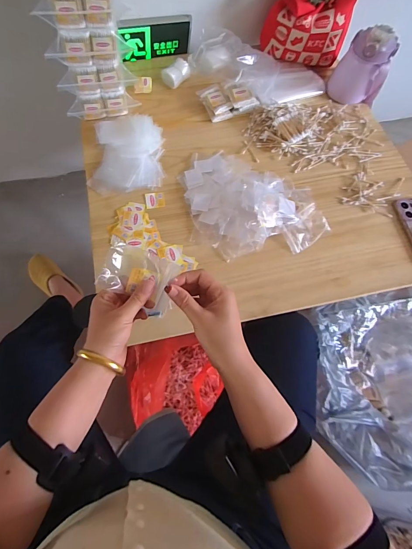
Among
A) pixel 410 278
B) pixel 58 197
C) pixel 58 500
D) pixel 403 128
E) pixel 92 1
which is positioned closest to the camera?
pixel 58 500

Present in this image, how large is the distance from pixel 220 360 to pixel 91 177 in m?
0.514

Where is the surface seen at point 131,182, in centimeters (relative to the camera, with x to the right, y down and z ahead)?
(-17.4, -21.7, 65.7)

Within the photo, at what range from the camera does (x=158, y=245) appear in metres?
0.641

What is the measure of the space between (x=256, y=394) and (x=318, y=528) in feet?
0.382

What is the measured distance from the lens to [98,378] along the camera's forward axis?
374 mm

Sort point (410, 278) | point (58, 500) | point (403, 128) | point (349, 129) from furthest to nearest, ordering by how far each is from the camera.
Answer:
point (403, 128), point (349, 129), point (410, 278), point (58, 500)

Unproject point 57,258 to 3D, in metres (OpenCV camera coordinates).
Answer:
(-0.588, -0.074, 1.144)

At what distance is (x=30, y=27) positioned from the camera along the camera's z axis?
3.324ft

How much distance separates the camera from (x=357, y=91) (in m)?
0.767

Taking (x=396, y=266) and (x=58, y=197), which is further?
(x=58, y=197)

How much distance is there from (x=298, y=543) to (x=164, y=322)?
334 millimetres

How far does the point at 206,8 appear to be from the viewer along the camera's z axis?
0.698 metres

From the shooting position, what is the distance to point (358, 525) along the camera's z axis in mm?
351

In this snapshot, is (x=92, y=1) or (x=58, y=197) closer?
(x=92, y=1)

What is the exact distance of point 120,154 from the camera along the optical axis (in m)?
0.659

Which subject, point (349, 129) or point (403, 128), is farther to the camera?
point (403, 128)

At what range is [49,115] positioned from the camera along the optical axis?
4.313 feet

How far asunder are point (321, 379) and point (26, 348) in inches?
31.59

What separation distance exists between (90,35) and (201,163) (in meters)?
0.362

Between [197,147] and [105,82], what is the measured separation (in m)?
0.272

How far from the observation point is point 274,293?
2.091 ft

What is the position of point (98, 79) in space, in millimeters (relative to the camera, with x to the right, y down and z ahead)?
(-250, -453, 604)
